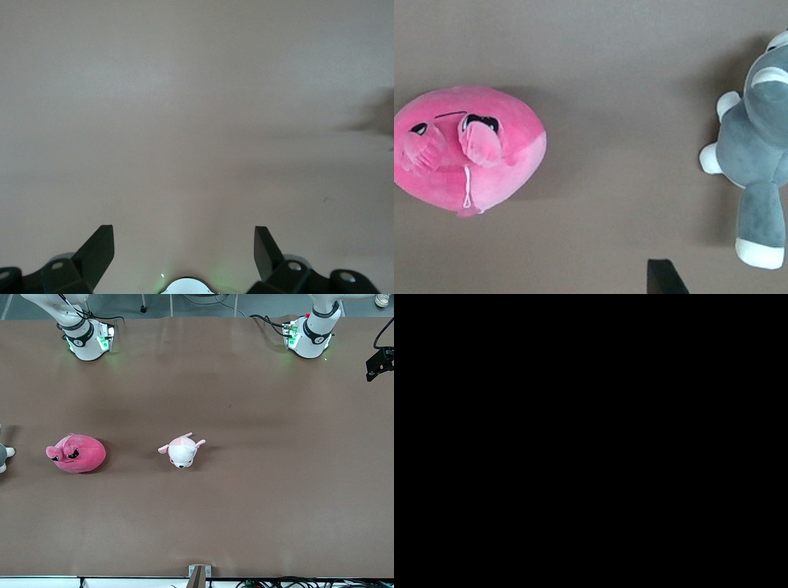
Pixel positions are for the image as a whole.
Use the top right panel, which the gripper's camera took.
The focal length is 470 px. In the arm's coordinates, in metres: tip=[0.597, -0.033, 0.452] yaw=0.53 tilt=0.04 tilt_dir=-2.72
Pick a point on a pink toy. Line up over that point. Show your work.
Pink toy: pixel (464, 151)
Going straight down, the gripper lands at: (542, 107)
Gap right in the image ≈ -0.071 m
Gap up in the image ≈ -0.018 m
Image right, in the arm's axes = (cos(yaw), sin(yaw)) = (cos(0.53), sin(0.53)) = (0.863, 0.506)
Image up, in the arm's axes = (-sin(yaw), cos(yaw)) = (-0.506, 0.863)
Move = gap right × image right + gap up × image up = -0.071 × (0.863, 0.506) + (-0.018) × (-0.506, 0.863) = (-0.052, -0.051) m
New position = tip + move = (0.597, -0.033) + (-0.052, -0.051) = (0.545, -0.084) m
Length of the move = √((-0.052)² + (-0.051)²) = 0.073 m
Lined up already (within 0.02 m)? 0.073 ≥ 0.02, so no
